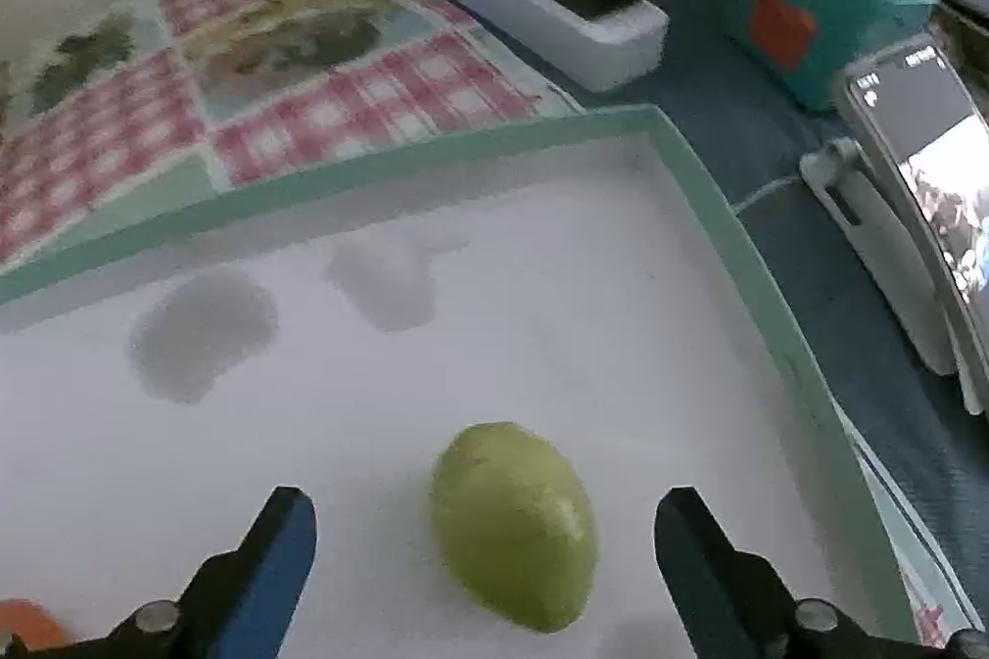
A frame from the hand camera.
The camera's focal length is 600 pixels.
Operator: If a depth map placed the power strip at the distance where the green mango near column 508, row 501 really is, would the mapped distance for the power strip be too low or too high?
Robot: too low
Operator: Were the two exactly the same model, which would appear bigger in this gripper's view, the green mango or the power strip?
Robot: the green mango
